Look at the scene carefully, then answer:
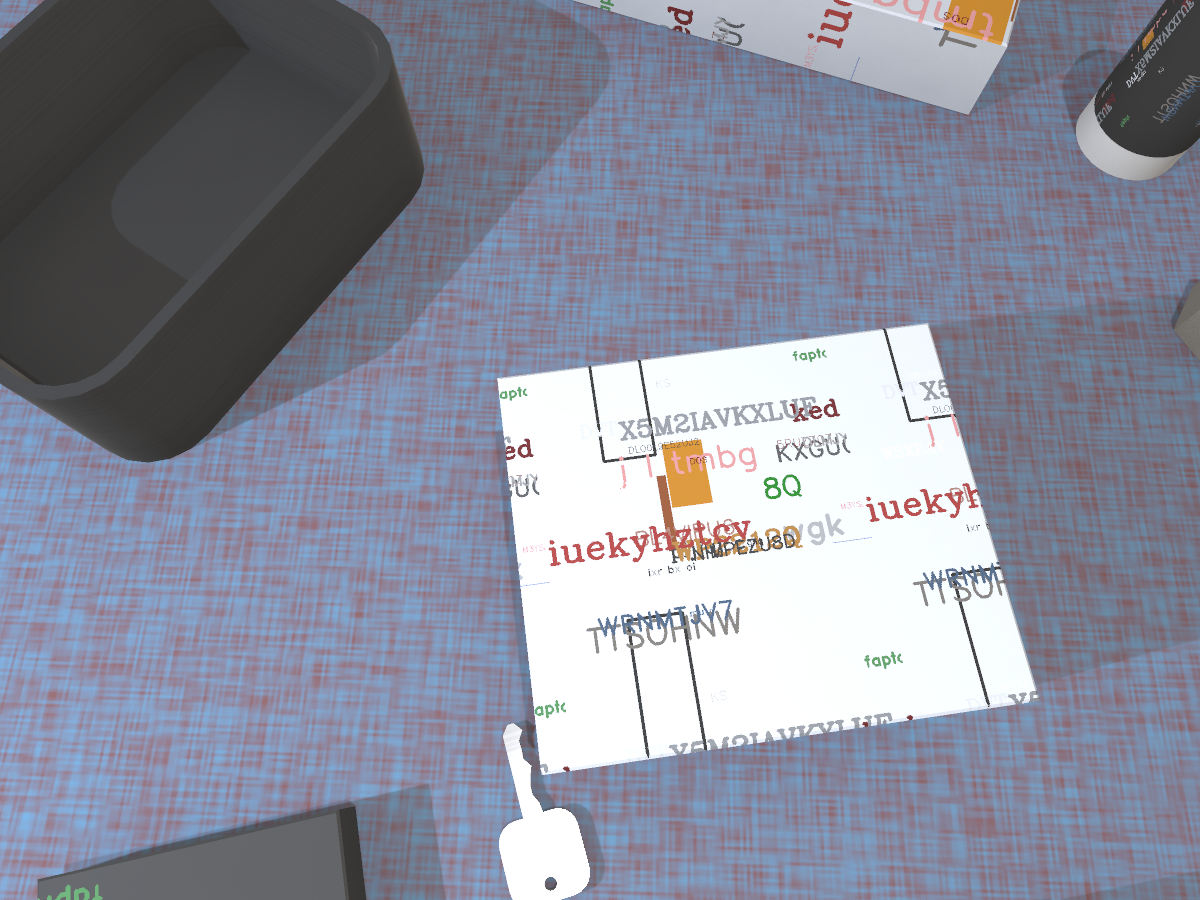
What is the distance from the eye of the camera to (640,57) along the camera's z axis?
1.277 ft

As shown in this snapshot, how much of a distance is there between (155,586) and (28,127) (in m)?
0.187

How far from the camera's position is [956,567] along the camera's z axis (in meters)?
0.233

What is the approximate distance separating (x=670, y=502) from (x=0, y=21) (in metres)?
0.391

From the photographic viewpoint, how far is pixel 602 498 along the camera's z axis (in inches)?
9.44

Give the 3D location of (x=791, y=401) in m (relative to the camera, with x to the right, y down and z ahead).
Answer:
(0.055, -0.014, 0.249)

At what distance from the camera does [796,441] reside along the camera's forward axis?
245mm

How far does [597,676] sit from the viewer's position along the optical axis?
22.4 centimetres

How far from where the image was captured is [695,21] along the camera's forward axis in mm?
385

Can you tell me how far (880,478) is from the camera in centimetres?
24.2

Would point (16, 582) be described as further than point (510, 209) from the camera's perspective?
No

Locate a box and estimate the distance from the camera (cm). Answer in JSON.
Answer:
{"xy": [751, 549], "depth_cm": 23.5}

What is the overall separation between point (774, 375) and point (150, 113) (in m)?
0.300

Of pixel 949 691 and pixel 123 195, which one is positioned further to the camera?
pixel 123 195

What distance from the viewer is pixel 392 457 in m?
0.327

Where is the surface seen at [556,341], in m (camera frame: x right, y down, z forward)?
(-0.017, -0.043, 0.343)

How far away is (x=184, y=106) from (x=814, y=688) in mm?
349

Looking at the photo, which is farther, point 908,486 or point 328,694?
point 328,694
